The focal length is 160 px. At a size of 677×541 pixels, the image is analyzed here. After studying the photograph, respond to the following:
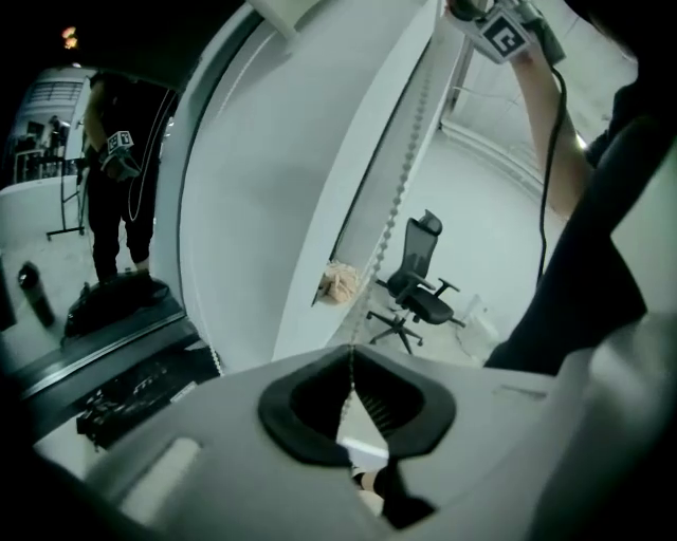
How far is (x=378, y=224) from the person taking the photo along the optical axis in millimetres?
884

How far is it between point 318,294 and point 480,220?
243.0 cm

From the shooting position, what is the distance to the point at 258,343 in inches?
8.91

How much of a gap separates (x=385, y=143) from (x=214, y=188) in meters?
0.925

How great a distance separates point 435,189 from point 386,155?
5.263 feet

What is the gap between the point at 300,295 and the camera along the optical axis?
0.710 feet

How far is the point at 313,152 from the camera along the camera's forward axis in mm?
132

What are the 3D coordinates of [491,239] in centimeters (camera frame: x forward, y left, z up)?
(178.8, -212.3, 41.0)

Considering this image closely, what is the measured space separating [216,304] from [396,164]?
98.5cm

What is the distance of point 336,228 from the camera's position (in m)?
0.220

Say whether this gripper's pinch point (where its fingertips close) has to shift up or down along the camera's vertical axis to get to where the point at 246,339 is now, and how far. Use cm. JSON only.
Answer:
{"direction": "down", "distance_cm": 7.1}

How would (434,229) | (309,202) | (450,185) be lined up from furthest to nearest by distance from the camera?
(450,185), (434,229), (309,202)

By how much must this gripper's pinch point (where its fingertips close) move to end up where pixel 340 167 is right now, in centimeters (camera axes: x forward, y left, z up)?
(3.2, 1.2, 15.3)

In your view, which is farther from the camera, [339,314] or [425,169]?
[425,169]

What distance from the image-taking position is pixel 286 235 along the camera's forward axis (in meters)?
0.161

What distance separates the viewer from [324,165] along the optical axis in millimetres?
132

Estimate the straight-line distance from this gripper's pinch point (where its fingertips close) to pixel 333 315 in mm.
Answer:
690

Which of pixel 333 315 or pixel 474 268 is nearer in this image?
pixel 333 315

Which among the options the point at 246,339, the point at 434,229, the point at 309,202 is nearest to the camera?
the point at 309,202

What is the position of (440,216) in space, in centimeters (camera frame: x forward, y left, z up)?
(197.3, -135.2, 72.6)

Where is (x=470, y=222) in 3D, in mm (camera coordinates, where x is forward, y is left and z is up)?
(1849, -1774, 639)

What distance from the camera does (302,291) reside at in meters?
0.213

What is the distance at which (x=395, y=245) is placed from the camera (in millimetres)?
2277

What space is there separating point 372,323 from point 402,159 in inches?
55.06

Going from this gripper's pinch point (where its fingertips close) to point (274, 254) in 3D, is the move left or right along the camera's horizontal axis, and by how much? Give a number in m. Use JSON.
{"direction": "left", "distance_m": 0.087}

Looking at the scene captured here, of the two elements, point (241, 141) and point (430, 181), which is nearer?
point (241, 141)

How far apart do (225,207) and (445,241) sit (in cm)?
245.9
